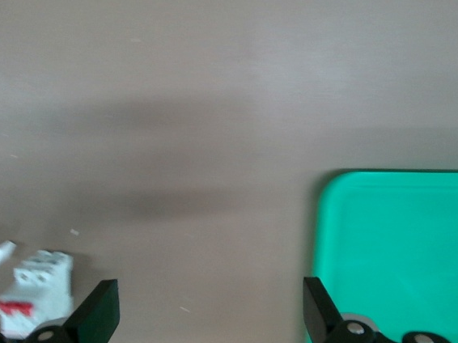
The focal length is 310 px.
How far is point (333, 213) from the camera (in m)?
0.334
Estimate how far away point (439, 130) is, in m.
0.332
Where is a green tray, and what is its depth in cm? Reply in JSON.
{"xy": [408, 242], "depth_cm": 36.1}
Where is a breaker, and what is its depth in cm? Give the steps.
Location: (36, 294)
Endpoints: (0, 295), (70, 293)
Span in the image = sqrt((70 - 0)^2 + (295 - 293)^2) = 70 px
Actual span: about 7.0 cm
Depth = focal length * actual span / span in the image = 310 * 7.0 / 70 = 31.0 cm
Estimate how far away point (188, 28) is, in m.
0.306
